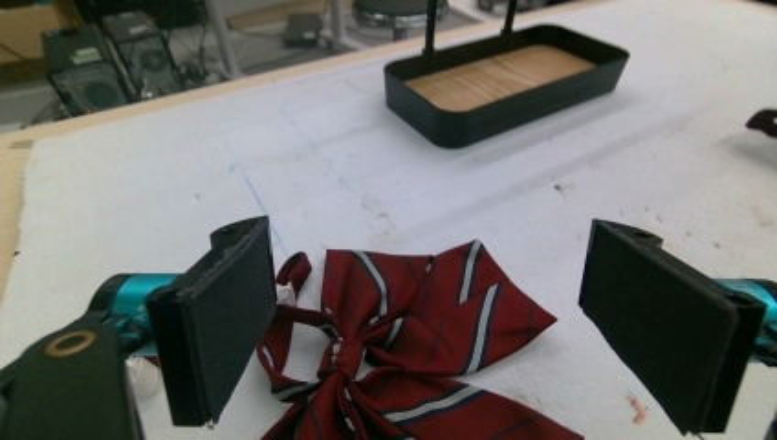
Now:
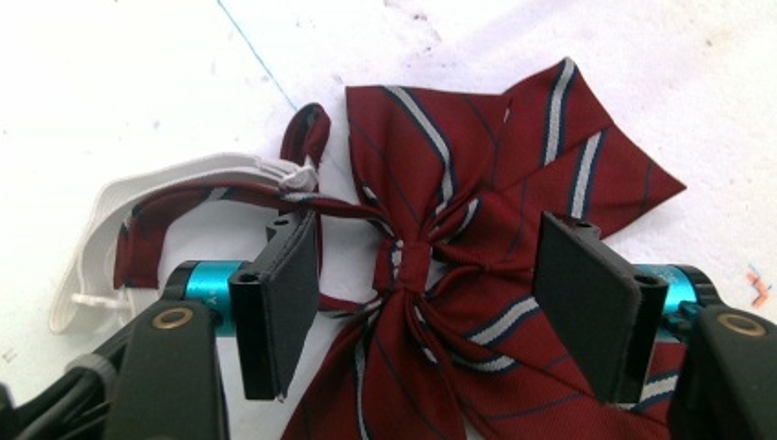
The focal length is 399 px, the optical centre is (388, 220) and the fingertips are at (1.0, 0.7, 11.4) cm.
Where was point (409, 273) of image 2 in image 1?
[343, 360]
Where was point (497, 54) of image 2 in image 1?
[432, 237]
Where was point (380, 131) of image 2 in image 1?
[343, 275]
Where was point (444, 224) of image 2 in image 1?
[375, 331]
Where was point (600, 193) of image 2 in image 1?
[497, 323]
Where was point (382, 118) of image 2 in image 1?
[346, 268]
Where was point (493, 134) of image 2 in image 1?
[417, 278]
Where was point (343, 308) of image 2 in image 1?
[291, 387]
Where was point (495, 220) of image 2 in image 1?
[417, 337]
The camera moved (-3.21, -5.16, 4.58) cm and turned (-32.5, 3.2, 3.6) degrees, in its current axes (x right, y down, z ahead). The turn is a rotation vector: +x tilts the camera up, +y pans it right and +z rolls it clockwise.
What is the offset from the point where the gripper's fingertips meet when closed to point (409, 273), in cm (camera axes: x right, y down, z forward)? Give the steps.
Match in image 1: (343, 360)
Lens distortion: small
Corrected for the turn = (343, 360) rotated by (32.5, -3.2, -3.6) degrees = (323, 130)
Disparity in y = 130 - 273 = -143 px
Pixels from centre = 130 - 220 = -90 px
Depth = (focal length * move down - pixels from centre * move ahead) / disparity = (399 * (-5.16) - (-90) * 4.58) / (-143) = (-2058.84 - (-412.2)) / (-143) = -1646.64 / (-143) = 11.5 cm
Right of the camera = (x - centre x) * depth / focal length = (409 - 388) * 11.5 / 399 = 0.6 cm
Down from the camera = (y - centre y) * depth / focal length = (273 - 220) * 11.5 / 399 = 1.5 cm
From the fingertips = (right, down, depth) - fingertips = (0.6, 1.5, 11.5) - (1.0, 0.7, 11.4) = (-0.4, 0.8, 0.1) cm
Between the fingers? yes
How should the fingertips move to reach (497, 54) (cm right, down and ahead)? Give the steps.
Match in image 1: (432, 237)
Lens distortion: small
Corrected for the turn = (432, 237) rotated by (32.5, -3.2, -3.6) degrees = (407, -13)
Disparity in x = 407 - 497 = -90 px
Pixels from centre = 407 - 388 = 19 px
Depth = (focal length * move right - pixels from centre * move ahead) / disparity = (399 * (-3.21) - 19 * 4.58) / (-90) = (-1280.79 - 87.02) / (-90) = -1367.81 / (-90) = 15.2 cm
Right of the camera = (x - centre x) * depth / focal length = (497 - 388) * 15.2 / 399 = 4.2 cm
Down from the camera = (y - centre y) * depth / focal length = (54 - 220) * 15.2 / 399 = -6.3 cm
From the fingertips = (right, down, depth) - fingertips = (4.2, -6.3, 15.2) - (1.0, 0.7, 11.4) = (3.2, -7.0, 3.8) cm
Between the fingers? no
